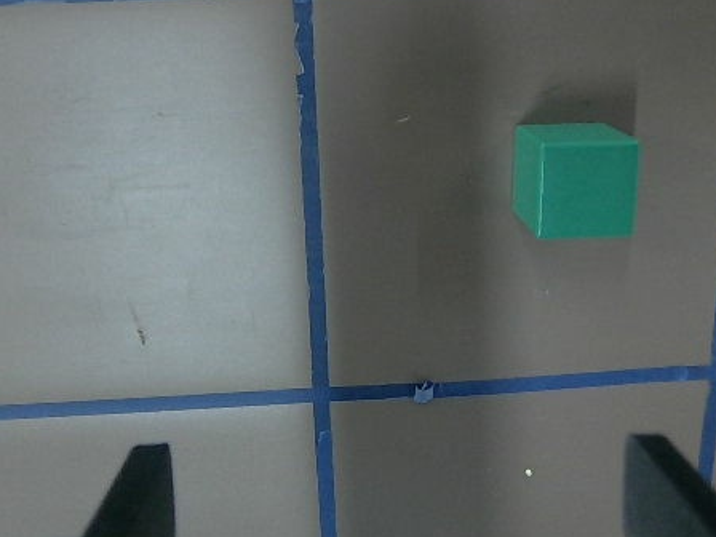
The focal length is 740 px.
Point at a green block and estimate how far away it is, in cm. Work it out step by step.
Position in the image: (576, 179)
Edges: (513, 181), (638, 181)
Apparent size = 638 - 513 = 125 px
Actual size: about 6.3 cm
Depth = focal length * actual size / apparent size = 740 * 6.3 / 125 = 37.3 cm
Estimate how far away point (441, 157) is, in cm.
41.0
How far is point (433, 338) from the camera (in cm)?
44.0
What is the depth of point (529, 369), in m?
0.448
